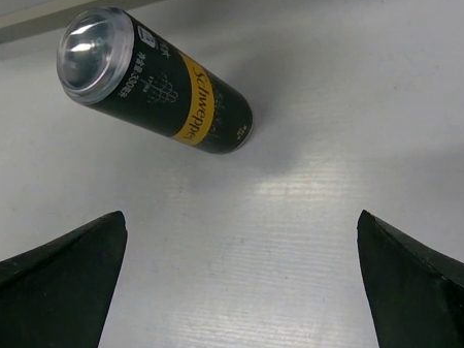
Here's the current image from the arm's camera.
[INFO] required lateral move for the dark slim can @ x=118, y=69: Left.
[INFO] viewer distance to the dark slim can: 21 cm.
